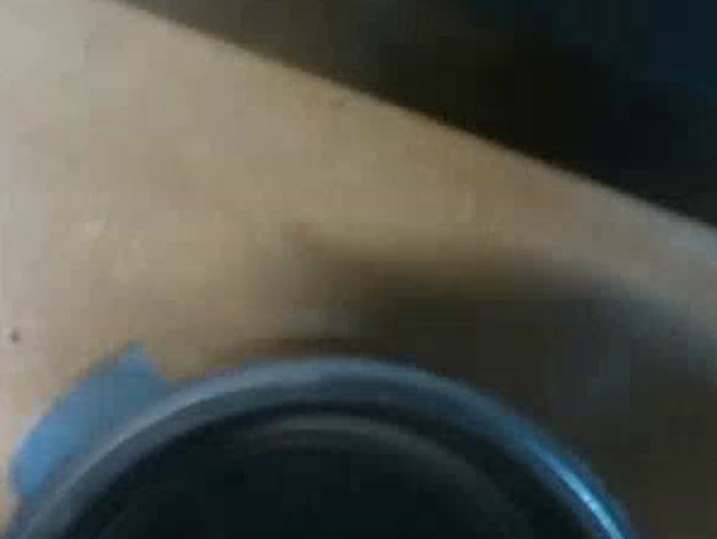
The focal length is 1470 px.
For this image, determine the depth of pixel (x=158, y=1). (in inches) 6.0 inches
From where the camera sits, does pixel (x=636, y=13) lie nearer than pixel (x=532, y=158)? Yes
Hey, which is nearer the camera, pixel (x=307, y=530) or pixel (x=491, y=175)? Pixel (x=307, y=530)
